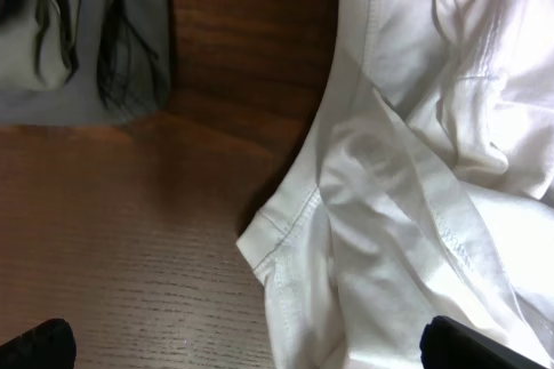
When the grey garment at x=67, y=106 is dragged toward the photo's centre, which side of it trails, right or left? left
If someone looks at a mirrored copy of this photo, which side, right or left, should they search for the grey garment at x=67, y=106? right
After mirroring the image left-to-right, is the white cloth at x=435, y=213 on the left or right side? left
